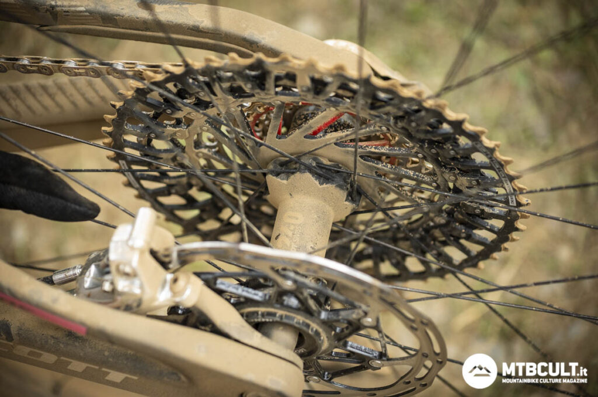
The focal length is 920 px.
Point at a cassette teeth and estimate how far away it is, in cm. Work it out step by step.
Position in the image: (305, 80)
Edge pixels: (144, 71), (512, 161)
Span in pixels = √((512 − 144)² + (161 − 71)²) = 379 px
True span ≈ 18.8 cm
Depth = focal length × true span / span in pixels = 920 × 18.8 / 379 = 45.6 cm
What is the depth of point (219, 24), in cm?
53.3
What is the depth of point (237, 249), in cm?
43.6
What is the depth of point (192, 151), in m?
0.569
